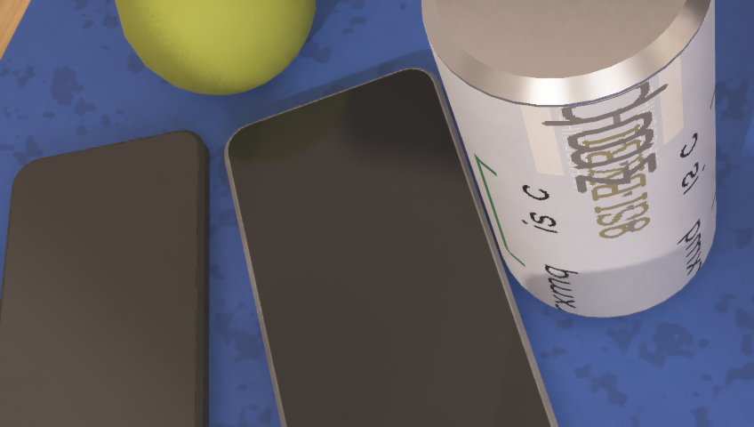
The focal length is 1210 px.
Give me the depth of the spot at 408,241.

37.8 centimeters

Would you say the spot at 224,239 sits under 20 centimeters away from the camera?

no

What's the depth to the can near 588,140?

27.0 centimeters

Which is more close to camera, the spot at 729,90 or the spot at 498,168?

the spot at 498,168

